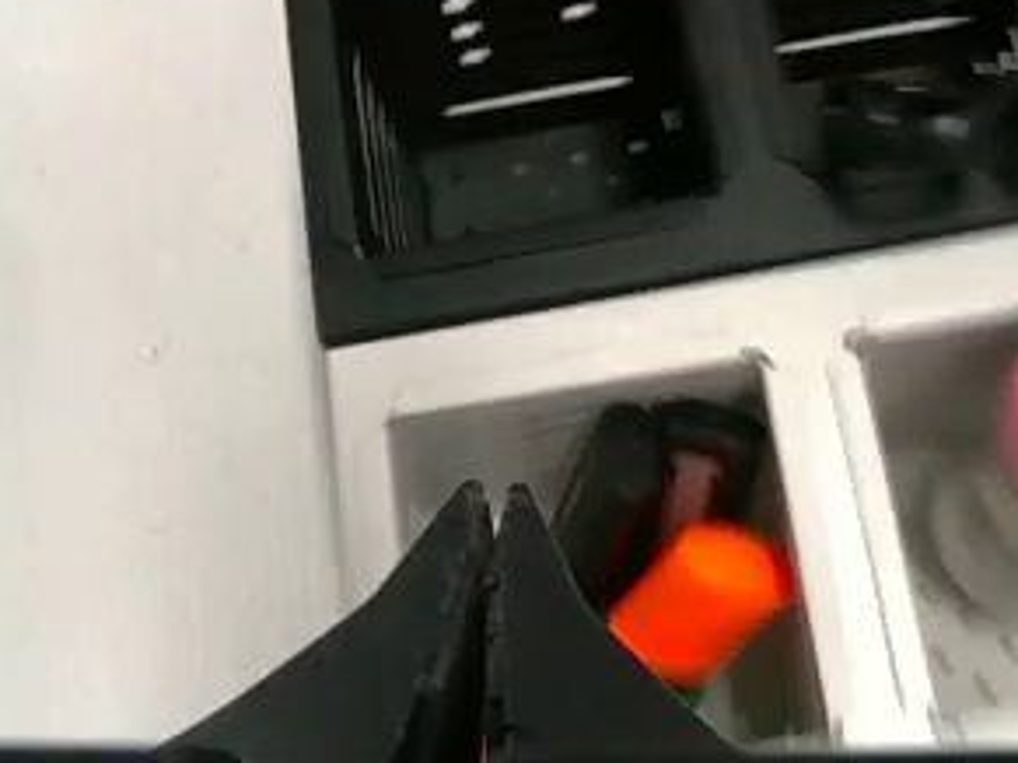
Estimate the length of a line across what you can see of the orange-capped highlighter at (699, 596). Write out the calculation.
Real size ≈ 2.6 cm
Opposite edges: (659, 556), (748, 645)
Size in pixels = √((748 − 659)² + (645 − 556)²) = 126 px
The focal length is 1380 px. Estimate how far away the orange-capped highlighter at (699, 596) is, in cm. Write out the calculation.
Depth = focal length × real size ÷ size in pixels = 1380 × 2.6 ÷ 126 = 28.5 cm
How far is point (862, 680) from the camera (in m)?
0.24
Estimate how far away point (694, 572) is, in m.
0.27
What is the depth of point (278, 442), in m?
0.41
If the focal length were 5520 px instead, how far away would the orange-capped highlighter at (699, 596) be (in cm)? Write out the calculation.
Depth = focal length × real size ÷ size in pixels = 5520 × 2.6 ÷ 126 = 113.9 cm
